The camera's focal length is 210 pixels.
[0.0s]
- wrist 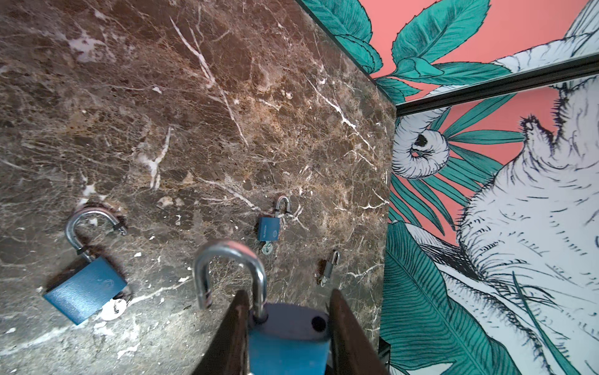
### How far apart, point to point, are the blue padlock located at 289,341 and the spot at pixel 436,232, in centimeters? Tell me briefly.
Around 69.2 cm, point to point.

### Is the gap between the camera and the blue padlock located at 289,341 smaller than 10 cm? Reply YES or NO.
YES

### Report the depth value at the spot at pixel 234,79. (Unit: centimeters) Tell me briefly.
Maybe 31.1 cm.

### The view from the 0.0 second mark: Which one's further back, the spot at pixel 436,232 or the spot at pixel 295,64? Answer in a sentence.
I think the spot at pixel 436,232.

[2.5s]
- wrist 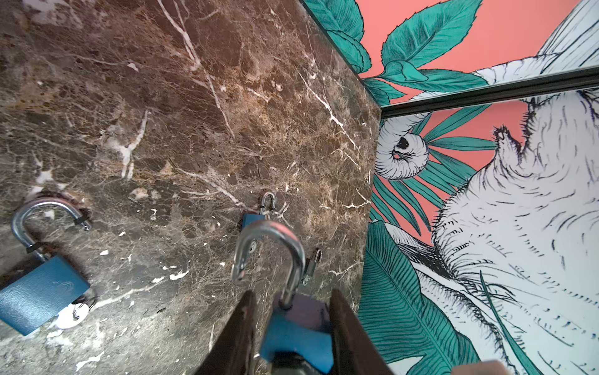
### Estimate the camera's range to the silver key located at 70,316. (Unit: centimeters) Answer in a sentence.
That's 19.0 cm.

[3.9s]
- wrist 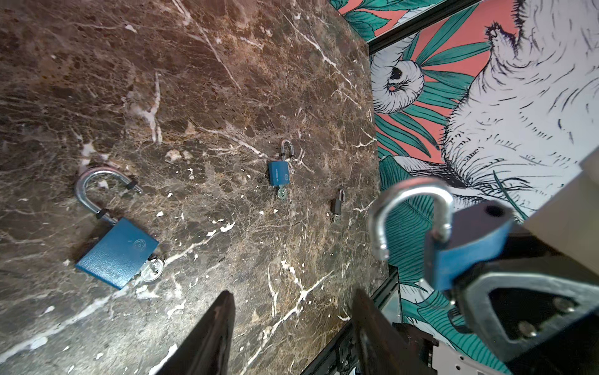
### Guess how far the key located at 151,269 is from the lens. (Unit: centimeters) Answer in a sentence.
Its depth is about 20.3 cm.

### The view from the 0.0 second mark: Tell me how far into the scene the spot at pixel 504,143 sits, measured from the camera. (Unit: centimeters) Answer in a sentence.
It's 55.0 cm away.

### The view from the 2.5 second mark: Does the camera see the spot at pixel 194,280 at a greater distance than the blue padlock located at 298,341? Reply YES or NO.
YES

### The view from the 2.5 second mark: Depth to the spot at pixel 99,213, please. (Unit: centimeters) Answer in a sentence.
The spot at pixel 99,213 sits about 20.2 cm away.

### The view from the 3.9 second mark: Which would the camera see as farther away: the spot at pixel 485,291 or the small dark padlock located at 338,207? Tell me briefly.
Farther: the small dark padlock located at 338,207

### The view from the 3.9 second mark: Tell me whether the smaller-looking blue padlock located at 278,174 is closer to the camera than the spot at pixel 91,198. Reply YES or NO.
NO

